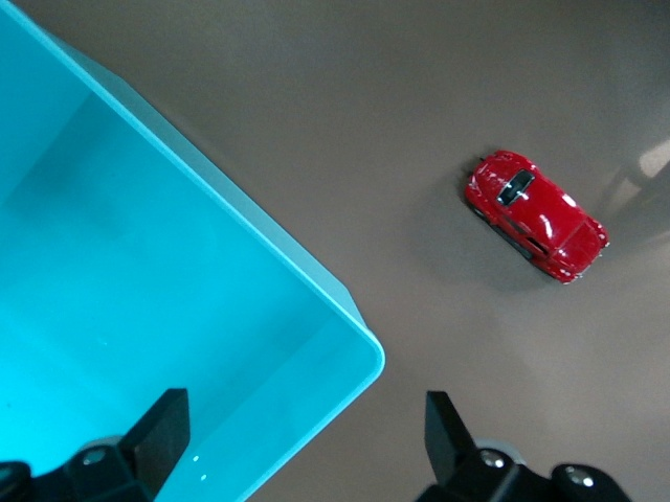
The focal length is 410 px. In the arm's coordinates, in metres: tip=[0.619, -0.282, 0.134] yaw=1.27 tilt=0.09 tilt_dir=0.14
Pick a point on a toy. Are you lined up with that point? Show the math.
Toy: at (538, 219)
Where the gripper would land: (313, 296)
Error right in the image ≈ 0.146 m
Error up in the image ≈ 0.059 m
Image right, in the arm's axes = (cos(yaw), sin(yaw)) = (cos(1.27), sin(1.27)) = (0.296, 0.955)
Image up, in the arm's axes = (-sin(yaw), cos(yaw)) = (-0.955, 0.296)
Move = error right × image right + error up × image up = 0.146 × (0.296, 0.955) + 0.059 × (-0.955, 0.296) = (-0.013, 0.157) m
New position = tip + move = (0.619, -0.282) + (-0.013, 0.157) = (0.606, -0.125) m
Distance to move = √((-0.013)² + 0.157²) = 0.158 m
Lined up (within 0.02 m)? 0.158 ≥ 0.02, so no
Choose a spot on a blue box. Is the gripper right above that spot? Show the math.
Blue box: at (150, 281)
Where the gripper would land: (313, 296)
Error right in the image ≈ -0.118 m
Error up in the image ≈ 0.014 m
Image right, in the arm's axes = (cos(yaw), sin(yaw)) = (cos(1.27), sin(1.27)) = (0.296, 0.955)
Image up, in the arm's axes = (-sin(yaw), cos(yaw)) = (-0.955, 0.296)
Move = error right × image right + error up × image up = -0.118 × (0.296, 0.955) + 0.014 × (-0.955, 0.296) = (-0.048, -0.109) m
New position = tip + move = (0.619, -0.282) + (-0.048, -0.109) = (0.571, -0.391) m
Distance to move = √((-0.048)² + (-0.109)²) = 0.119 m
Lined up (within 0.02 m)? 0.119 ≥ 0.02, so no
